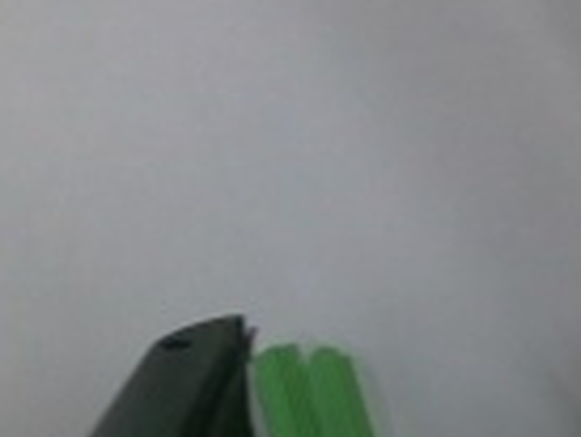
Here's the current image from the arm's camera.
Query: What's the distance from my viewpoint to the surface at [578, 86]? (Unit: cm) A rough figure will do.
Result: 14 centimetres
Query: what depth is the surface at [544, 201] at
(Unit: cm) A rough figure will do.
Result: 13 centimetres
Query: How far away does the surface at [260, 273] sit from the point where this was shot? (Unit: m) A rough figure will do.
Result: 0.14 metres
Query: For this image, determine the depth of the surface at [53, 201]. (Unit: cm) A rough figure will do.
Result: 15 centimetres
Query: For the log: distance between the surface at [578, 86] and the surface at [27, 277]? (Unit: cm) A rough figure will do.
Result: 9 centimetres
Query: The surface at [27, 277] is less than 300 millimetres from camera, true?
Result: Yep
